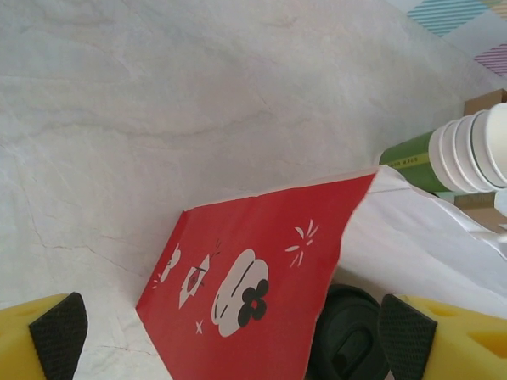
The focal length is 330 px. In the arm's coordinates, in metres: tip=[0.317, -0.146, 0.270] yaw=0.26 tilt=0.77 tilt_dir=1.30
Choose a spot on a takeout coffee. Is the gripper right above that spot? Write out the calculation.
Takeout coffee: at (350, 346)
Where the gripper would land: (116, 270)
Error right in the image ~ 0.162 m
Error up in the image ~ -0.059 m
Image right, in the arm's axes = (cos(yaw), sin(yaw)) = (cos(0.26), sin(0.26)) = (0.966, 0.257)
Image up, in the arm's axes = (-sin(yaw), cos(yaw)) = (-0.257, 0.966)
Move = error right * image right + error up * image up = 0.162 * (0.966, 0.257) + (-0.059) * (-0.257, 0.966) = (0.172, -0.015) m
Target = tip + move = (0.317, -0.146) + (0.172, -0.015) = (0.489, -0.161) m
Distance to move = sqrt(0.172**2 + (-0.015)**2) = 0.173 m
Lined up (within 0.02 m)? 0.173 >= 0.02, so no
